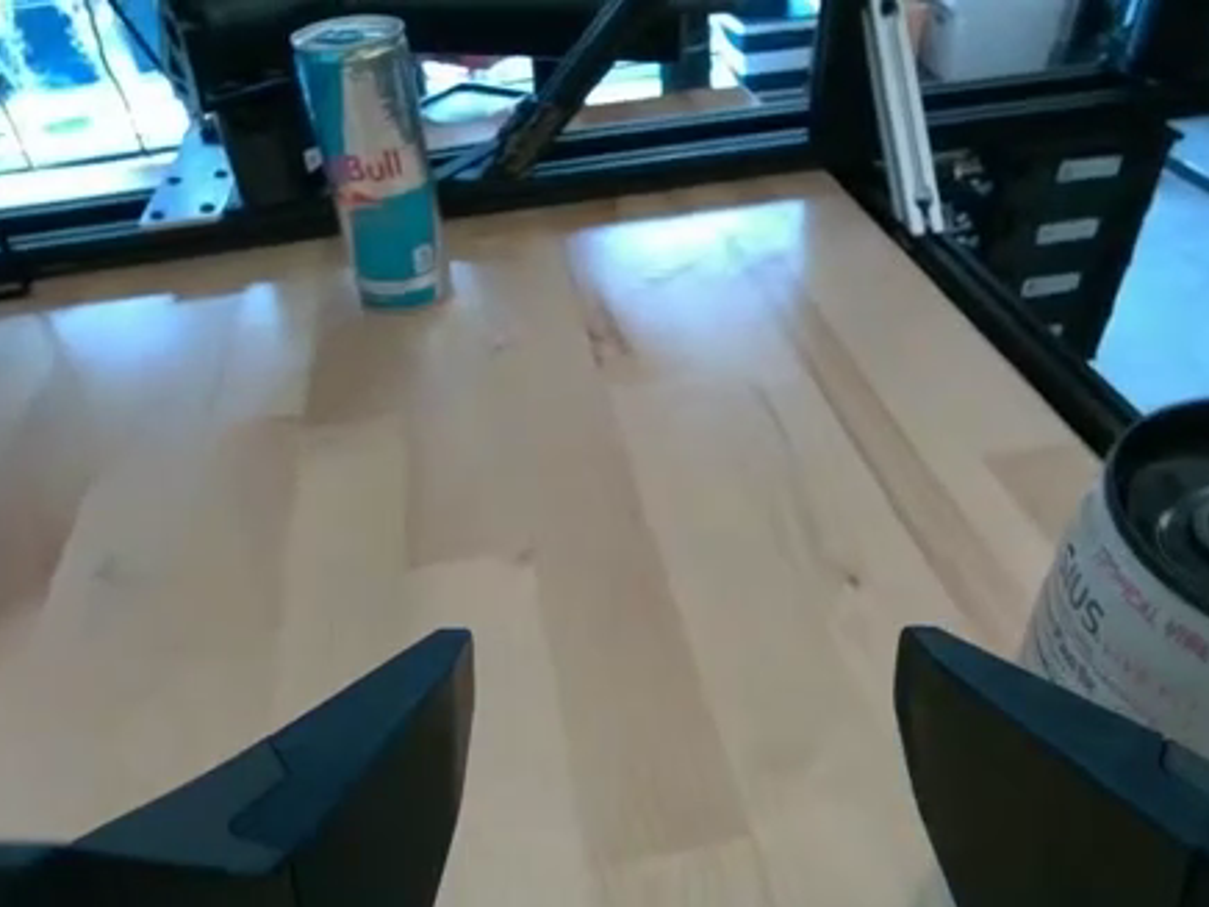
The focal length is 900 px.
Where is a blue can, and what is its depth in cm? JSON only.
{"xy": [370, 159], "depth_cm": 43.0}
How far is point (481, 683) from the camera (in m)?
0.298
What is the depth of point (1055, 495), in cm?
34.8
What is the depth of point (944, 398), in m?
0.399
